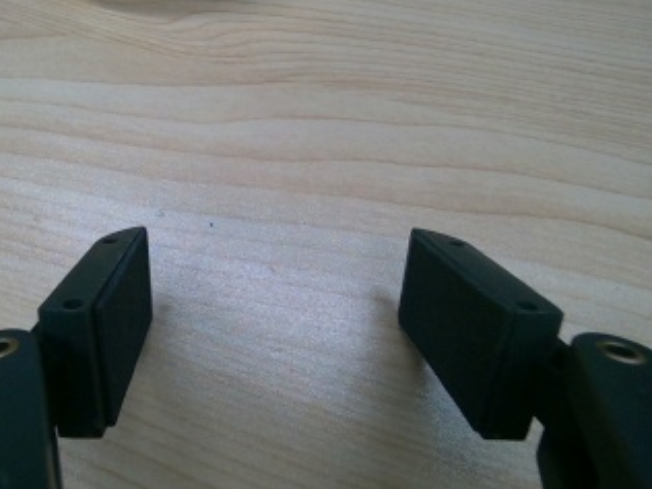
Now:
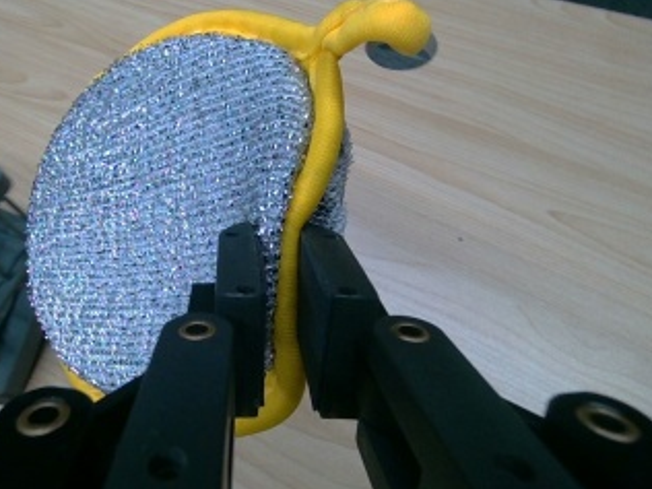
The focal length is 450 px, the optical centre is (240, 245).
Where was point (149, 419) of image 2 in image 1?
on the gripper
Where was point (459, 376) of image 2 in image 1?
on the gripper
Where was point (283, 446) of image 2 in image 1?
[112, 105]
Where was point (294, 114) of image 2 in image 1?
out of view
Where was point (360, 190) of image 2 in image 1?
out of view
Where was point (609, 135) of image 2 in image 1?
out of view
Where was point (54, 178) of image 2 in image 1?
out of view
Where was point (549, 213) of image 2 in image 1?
out of view
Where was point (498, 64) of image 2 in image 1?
out of view
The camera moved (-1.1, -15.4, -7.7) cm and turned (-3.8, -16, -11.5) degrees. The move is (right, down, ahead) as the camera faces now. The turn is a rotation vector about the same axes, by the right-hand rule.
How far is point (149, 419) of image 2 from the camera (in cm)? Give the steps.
In image 1: it moves with the camera, so can't triangulate
Depth by eye: about 5.4 cm
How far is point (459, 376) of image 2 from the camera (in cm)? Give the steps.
In image 1: it moves with the camera, so can't triangulate
Depth by eye: about 6.2 cm
